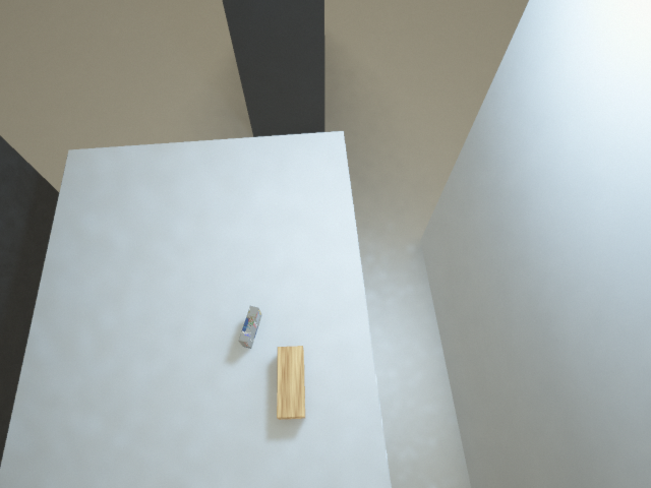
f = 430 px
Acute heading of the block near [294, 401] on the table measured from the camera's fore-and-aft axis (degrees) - 3 degrees
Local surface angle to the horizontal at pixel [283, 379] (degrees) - 1 degree
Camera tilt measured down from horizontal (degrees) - 64 degrees
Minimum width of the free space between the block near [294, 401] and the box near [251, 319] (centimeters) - 4.8 centimetres
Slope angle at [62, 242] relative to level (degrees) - 0 degrees
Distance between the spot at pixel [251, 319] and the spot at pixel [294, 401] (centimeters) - 14.9 centimetres
